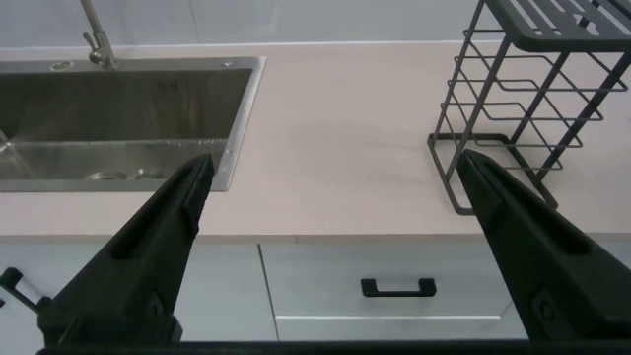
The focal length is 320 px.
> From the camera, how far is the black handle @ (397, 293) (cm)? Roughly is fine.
42
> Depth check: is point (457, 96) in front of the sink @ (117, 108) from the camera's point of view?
yes
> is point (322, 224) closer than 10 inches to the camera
no
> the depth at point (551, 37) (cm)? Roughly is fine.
25
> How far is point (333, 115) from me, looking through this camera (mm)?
515
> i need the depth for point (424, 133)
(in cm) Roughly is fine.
48
